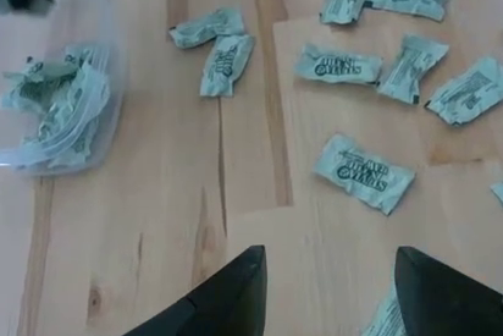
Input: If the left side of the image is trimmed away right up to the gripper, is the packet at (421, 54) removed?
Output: no
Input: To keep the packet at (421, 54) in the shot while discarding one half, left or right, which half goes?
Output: left
